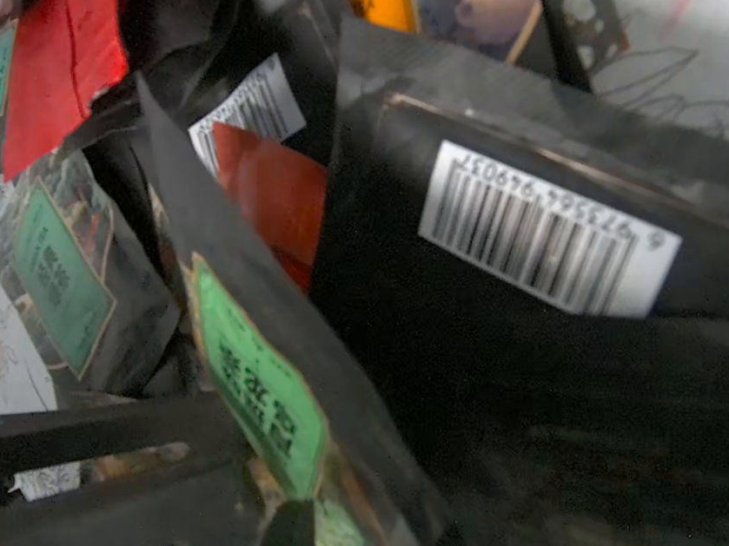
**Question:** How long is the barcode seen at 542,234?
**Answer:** 38 mm

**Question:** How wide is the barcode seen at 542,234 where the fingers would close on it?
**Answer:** 16 mm

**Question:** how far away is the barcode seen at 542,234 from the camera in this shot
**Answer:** 91 mm

